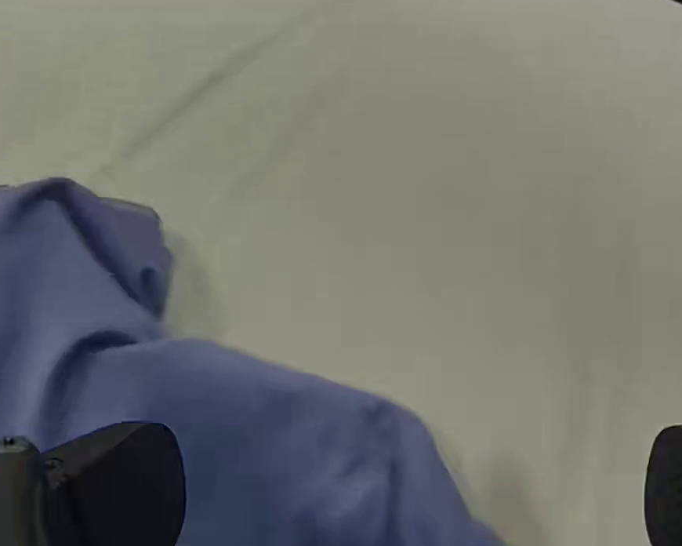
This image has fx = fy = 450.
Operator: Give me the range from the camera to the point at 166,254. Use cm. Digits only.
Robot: 18.9
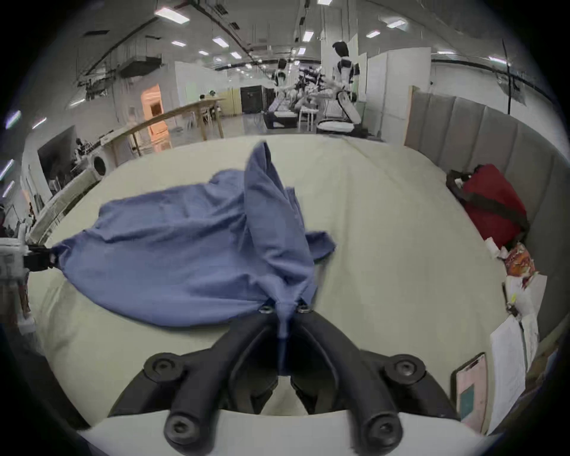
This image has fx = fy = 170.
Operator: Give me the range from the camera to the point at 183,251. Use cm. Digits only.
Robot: 18.6
